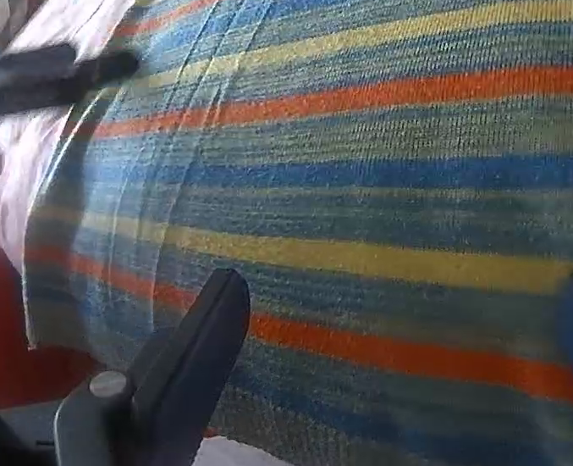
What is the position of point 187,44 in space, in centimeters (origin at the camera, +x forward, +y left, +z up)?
(26.4, 5.6, 9.8)

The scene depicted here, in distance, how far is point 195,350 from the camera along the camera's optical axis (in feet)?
0.301

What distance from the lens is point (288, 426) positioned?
150 mm

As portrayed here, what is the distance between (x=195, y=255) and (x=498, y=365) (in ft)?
0.380

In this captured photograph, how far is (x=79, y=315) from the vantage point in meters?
0.253

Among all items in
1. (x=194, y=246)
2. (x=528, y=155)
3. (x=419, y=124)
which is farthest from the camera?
(x=194, y=246)

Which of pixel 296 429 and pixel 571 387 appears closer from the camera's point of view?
pixel 571 387

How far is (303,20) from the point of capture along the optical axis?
20.4 cm

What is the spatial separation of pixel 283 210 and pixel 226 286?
6.2 centimetres

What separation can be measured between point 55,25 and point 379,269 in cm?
56.2

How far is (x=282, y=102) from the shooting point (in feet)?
0.617

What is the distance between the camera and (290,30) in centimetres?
20.6

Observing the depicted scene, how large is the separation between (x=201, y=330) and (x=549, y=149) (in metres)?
0.091

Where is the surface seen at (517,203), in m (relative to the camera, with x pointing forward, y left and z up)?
(0.117, -0.055, 0.006)

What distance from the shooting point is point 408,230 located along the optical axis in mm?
135

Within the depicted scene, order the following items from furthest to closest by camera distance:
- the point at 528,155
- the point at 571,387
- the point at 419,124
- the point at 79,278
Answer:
the point at 79,278 → the point at 419,124 → the point at 528,155 → the point at 571,387

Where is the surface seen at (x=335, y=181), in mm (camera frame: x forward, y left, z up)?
(157, -15, 16)

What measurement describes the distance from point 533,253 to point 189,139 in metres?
0.153

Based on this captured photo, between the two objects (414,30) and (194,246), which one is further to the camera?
(194,246)

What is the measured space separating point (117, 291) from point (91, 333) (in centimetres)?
3.7

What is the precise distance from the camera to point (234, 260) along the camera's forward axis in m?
0.175

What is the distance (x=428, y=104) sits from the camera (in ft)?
0.474

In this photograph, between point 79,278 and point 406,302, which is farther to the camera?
point 79,278
